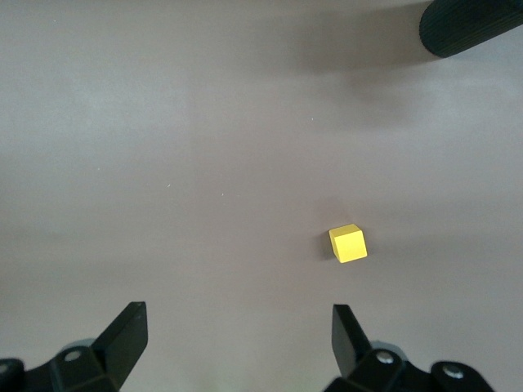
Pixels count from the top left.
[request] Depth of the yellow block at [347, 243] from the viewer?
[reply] Close to 54.1 cm.
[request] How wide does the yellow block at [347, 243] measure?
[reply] It measures about 5.9 cm.
